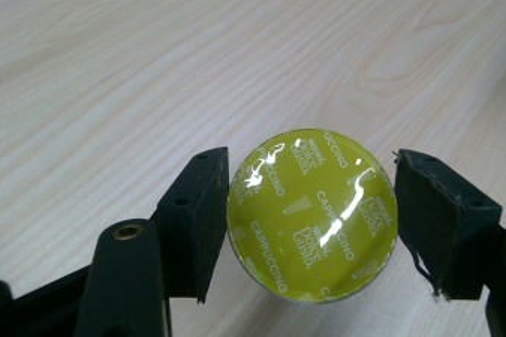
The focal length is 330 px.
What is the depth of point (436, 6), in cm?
26.9
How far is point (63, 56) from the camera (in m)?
0.203
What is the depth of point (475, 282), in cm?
7.5
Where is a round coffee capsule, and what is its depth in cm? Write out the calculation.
Location: (313, 213)
Edges: (312, 129), (312, 301)
Size in the image = 301 - 129 = 172 px
Actual size: about 5.1 cm
Distance from the camera = focal length * actual size / size in the image = 330 * 5.1 / 172 = 9.8 cm
